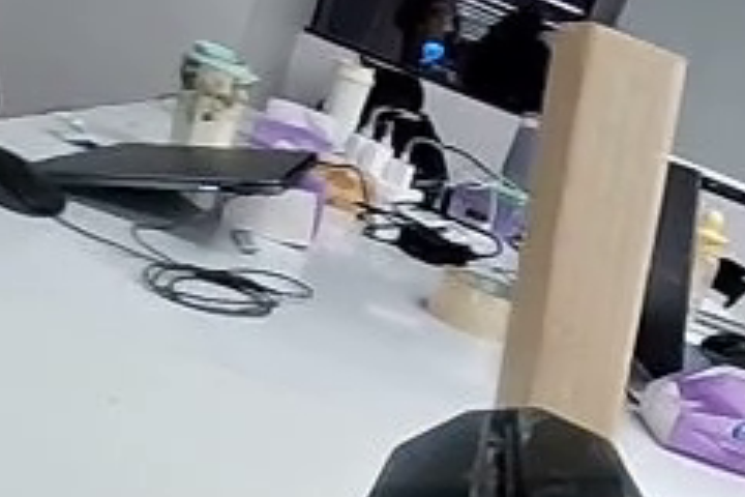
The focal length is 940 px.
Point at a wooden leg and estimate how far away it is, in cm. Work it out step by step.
Pixel: (613, 82)
Endpoints: (532, 219), (652, 238)
Span in pixels = √((652 − 532)² + (238 − 219)²) = 121 px
Physical span ≈ 2.1 cm
Distance = focal length × physical span ÷ span in pixels = 940 × 2.1 ÷ 121 = 16.3 cm
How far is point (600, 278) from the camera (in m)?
0.16
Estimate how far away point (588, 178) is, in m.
0.16
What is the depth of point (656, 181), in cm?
16.1
